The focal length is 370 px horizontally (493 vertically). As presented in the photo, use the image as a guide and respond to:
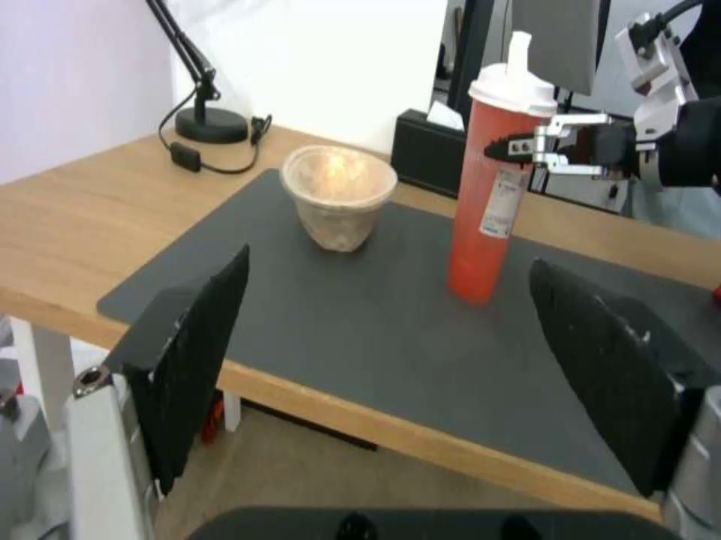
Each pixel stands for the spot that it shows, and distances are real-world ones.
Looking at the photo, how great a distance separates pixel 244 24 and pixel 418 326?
779mm

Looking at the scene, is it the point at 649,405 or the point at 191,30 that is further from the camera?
the point at 191,30

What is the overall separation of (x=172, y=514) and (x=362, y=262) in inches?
36.42

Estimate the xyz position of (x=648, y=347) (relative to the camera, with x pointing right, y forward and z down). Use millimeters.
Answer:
(67, 83, 14)

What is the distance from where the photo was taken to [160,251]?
41.0cm

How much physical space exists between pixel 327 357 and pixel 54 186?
44.2 centimetres

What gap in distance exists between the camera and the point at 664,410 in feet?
0.257

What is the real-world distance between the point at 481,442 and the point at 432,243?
28.3 cm

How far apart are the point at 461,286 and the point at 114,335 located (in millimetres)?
362

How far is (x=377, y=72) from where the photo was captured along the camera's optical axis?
33.42 inches

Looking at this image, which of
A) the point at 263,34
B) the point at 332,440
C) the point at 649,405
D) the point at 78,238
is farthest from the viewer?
the point at 332,440

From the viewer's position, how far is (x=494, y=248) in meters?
0.405

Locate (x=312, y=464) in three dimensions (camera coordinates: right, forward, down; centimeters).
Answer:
(-15.8, 116.7, 47.5)

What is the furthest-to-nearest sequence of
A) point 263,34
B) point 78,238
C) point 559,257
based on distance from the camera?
point 263,34
point 559,257
point 78,238

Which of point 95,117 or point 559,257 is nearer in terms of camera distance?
point 559,257

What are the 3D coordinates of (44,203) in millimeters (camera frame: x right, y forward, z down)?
(-399, 451, -61)

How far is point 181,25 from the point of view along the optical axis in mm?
919

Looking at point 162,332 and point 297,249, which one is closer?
point 162,332

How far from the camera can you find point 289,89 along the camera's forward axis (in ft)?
2.973

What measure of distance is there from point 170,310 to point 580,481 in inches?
12.46

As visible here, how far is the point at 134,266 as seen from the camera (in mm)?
391

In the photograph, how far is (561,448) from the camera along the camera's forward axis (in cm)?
30.2

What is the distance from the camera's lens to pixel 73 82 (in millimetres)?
861
